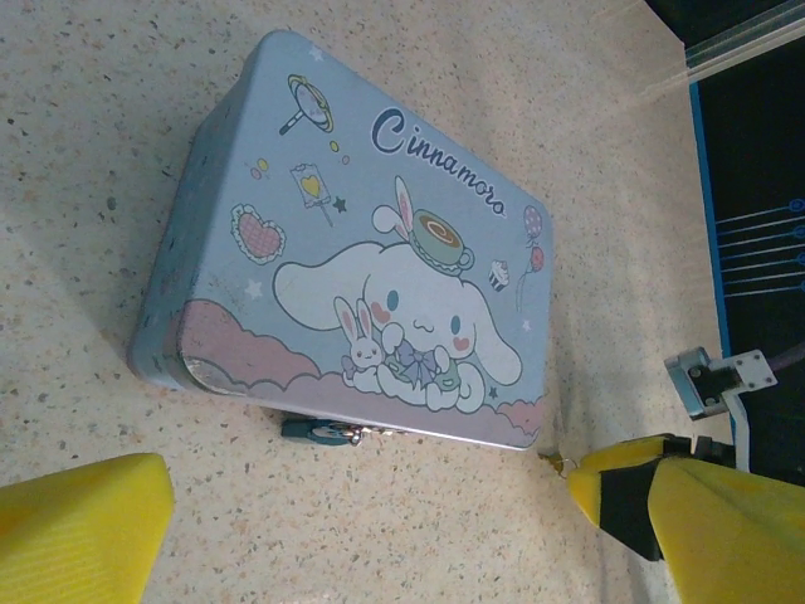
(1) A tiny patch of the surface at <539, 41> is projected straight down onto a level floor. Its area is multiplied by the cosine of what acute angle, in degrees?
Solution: 0
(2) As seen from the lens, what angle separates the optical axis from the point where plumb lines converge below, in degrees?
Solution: 41
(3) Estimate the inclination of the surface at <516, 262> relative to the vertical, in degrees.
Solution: 89
